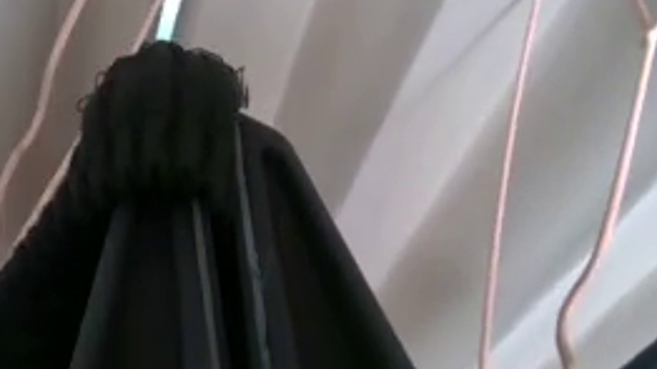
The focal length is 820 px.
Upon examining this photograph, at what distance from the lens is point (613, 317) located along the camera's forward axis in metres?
0.898

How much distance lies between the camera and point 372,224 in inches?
31.99

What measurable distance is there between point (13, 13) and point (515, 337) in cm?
57.3

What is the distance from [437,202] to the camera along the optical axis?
824mm

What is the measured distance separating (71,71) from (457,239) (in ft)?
1.354

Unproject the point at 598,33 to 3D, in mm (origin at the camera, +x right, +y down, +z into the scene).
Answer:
(185, -107, 629)

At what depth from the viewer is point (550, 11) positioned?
61.5cm

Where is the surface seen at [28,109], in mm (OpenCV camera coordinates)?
(-308, -78, 805)

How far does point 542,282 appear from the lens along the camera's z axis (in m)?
0.789

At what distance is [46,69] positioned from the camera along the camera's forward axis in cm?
77.2

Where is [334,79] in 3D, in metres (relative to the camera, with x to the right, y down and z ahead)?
(0.003, -0.088, 0.696)

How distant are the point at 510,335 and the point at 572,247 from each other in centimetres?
13.7

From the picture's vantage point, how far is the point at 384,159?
721 millimetres

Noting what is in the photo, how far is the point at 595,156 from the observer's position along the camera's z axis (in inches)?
27.63

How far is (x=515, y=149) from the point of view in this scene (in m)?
0.748
